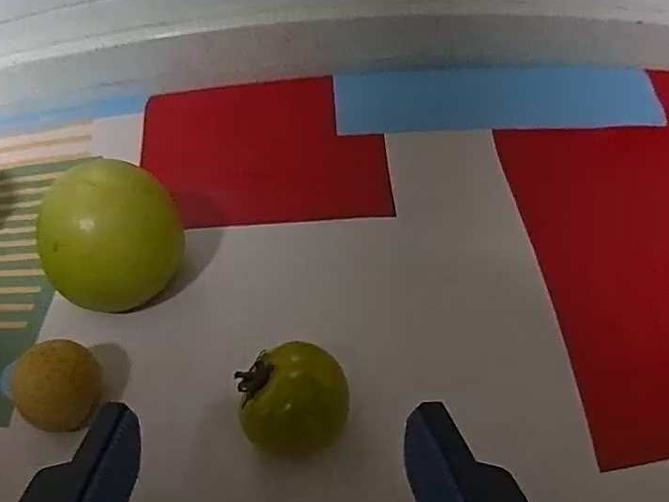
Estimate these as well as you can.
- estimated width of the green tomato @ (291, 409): 1.0 in
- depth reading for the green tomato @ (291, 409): 5.2 in
